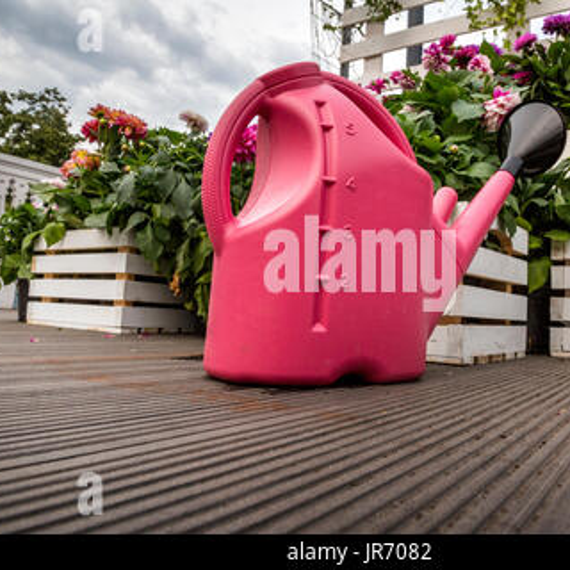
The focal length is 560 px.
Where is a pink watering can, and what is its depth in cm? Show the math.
Pixel: (339, 234)
Opposite edges: (211, 373), (521, 105)
Span in the image = sqrt((521 - 211)^2 + (373 - 105)^2) = 410 px
Actual span: about 44.8 cm
Depth = focal length * actual span / span in the image = 560 * 44.8 / 410 = 61.2 cm
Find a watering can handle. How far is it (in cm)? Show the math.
Pixel: (253, 109)
Opposite edges: (202, 179), (355, 84)
Span in the image = sqrt((355 - 202)^2 + (179 - 84)^2) = 180 px
Actual span: about 19.1 cm
Depth = focal length * actual span / span in the image = 560 * 19.1 / 180 = 59.4 cm
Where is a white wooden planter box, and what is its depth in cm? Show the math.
Pixel: (102, 287)
Opposite edges: (32, 268), (193, 316)
Span in the image = sqrt((193 - 32)^2 + (316 - 268)^2) = 168 px
Actual span: about 38.2 cm
Depth = focal length * actual span / span in the image = 560 * 38.2 / 168 = 127.3 cm
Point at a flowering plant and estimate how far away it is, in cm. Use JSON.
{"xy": [127, 202], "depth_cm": 116.4}
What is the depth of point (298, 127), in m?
0.618
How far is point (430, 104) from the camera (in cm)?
115.4
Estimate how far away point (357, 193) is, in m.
0.612
